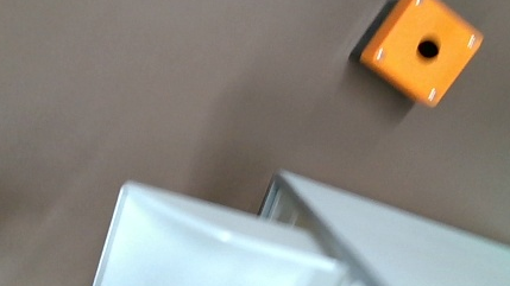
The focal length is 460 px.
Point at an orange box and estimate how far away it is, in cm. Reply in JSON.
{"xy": [423, 43], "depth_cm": 41.2}
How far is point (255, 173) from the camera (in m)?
0.484
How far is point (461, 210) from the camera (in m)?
0.518
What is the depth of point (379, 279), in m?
0.236
